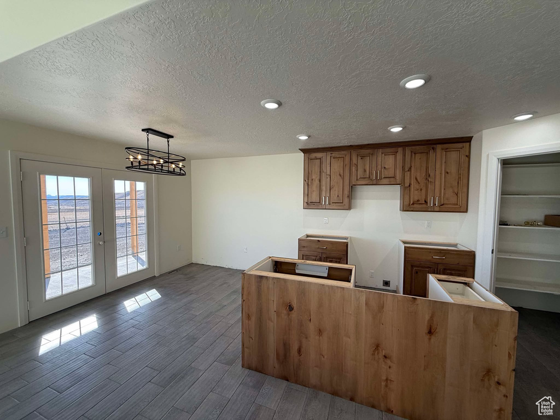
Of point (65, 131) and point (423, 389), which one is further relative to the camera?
point (65, 131)

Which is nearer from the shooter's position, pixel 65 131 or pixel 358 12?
pixel 358 12

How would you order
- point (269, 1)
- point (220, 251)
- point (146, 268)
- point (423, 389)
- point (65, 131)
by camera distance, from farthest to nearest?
point (220, 251) → point (146, 268) → point (65, 131) → point (423, 389) → point (269, 1)

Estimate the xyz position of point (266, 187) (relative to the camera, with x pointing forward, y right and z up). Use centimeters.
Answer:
(451, -28, 47)

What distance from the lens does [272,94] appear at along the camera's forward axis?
1.78 meters

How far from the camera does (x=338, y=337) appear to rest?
5.71 feet

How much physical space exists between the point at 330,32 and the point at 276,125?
150 centimetres

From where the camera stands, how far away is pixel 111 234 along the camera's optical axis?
3592mm

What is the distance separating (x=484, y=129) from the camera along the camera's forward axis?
2.71 meters

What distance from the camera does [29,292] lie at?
8.86 ft

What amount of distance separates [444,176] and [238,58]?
3290 millimetres

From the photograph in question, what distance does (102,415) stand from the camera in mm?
1580

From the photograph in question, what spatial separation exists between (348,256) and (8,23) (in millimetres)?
4284

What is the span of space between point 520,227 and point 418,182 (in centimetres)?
130

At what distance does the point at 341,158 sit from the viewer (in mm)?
3648

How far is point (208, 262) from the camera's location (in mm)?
5180

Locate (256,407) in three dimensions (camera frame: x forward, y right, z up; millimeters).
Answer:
(1656, -186, -1543)

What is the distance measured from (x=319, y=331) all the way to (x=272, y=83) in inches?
80.3

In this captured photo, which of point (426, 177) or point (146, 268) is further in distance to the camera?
point (146, 268)

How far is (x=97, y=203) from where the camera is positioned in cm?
336

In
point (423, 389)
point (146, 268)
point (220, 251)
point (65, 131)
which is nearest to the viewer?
point (423, 389)

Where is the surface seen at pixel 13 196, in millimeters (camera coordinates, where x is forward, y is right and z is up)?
(2562, -3213, 162)

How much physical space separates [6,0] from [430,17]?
2.40 metres
